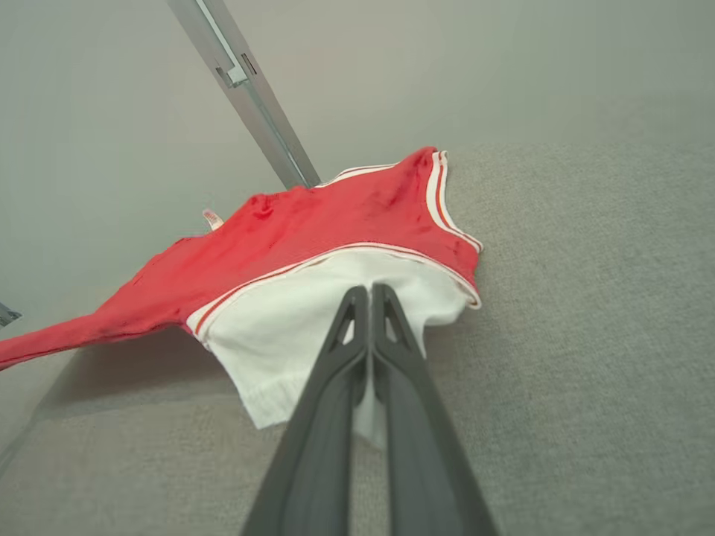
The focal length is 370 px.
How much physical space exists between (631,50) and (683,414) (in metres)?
0.657

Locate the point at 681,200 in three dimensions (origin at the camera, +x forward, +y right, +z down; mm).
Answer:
(231, 210, -44)

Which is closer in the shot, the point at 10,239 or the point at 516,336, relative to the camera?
the point at 516,336

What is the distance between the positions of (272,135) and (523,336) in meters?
0.606

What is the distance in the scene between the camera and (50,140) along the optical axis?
0.680 metres

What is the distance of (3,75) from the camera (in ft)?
1.973

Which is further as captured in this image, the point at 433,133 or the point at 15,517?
the point at 433,133

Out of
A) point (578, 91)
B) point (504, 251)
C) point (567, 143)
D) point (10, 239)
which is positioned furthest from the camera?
point (10, 239)

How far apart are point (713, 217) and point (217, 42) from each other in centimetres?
65.5

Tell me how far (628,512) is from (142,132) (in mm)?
811

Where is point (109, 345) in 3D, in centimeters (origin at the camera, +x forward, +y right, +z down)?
(35.9, -24.6, 7.8)

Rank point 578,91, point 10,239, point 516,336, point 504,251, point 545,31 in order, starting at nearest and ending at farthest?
point 516,336, point 504,251, point 545,31, point 578,91, point 10,239

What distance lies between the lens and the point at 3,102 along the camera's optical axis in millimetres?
632

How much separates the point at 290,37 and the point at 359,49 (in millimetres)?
110

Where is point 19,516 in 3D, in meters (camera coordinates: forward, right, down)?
(0.253, -0.248, 0.183)

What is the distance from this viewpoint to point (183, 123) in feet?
2.159

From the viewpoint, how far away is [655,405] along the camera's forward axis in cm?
15.8

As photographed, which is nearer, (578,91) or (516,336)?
(516,336)

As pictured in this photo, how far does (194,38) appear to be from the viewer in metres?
0.567

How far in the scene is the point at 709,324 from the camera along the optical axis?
0.173 metres

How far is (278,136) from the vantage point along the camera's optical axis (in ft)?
2.233

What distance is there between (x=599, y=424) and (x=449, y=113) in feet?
1.959

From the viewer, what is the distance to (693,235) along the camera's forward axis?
209 millimetres
